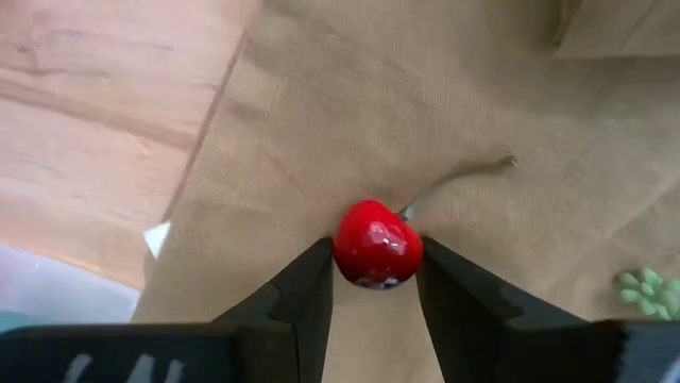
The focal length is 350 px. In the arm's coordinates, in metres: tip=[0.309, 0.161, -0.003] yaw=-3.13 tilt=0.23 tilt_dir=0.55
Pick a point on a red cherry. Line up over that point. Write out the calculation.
Red cherry: at (378, 245)
Where the gripper would land: (380, 250)
Error right in the image ≈ 0.001 m
Error up in the image ≈ 0.011 m
Image right, in the arm's axes = (cos(yaw), sin(yaw)) = (cos(-3.13), sin(-3.13)) = (-1.000, -0.012)
Image up, in the arm's axes = (-sin(yaw), cos(yaw)) = (0.012, -1.000)
Move = error right * image right + error up * image up = 0.001 * (-1.000, -0.012) + 0.011 * (0.012, -1.000) = (-0.001, -0.011) m
Target = tip + move = (0.309, 0.161) + (-0.001, -0.011) = (0.308, 0.150) m
Distance to move = sqrt((-0.001)^2 + (-0.011)^2) = 0.011 m
Lined up already (within 0.02 m)? 0.011 < 0.02, so yes
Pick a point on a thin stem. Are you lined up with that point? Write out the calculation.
Thin stem: at (457, 175)
Where the gripper would land: (380, 250)
Error right in the image ≈ 0.020 m
Error up in the image ≈ 0.027 m
Image right, in the arm's axes = (cos(yaw), sin(yaw)) = (cos(-3.13), sin(-3.13)) = (-1.000, -0.012)
Image up, in the arm's axes = (-sin(yaw), cos(yaw)) = (0.012, -1.000)
Move = error right * image right + error up * image up = 0.020 * (-1.000, -0.012) + 0.027 * (0.012, -1.000) = (-0.020, -0.027) m
Target = tip + move = (0.309, 0.161) + (-0.020, -0.027) = (0.289, 0.134) m
Distance to move = sqrt((-0.020)^2 + (-0.027)^2) = 0.034 m
Lined up (within 0.02 m)? 0.034 >= 0.02, so no
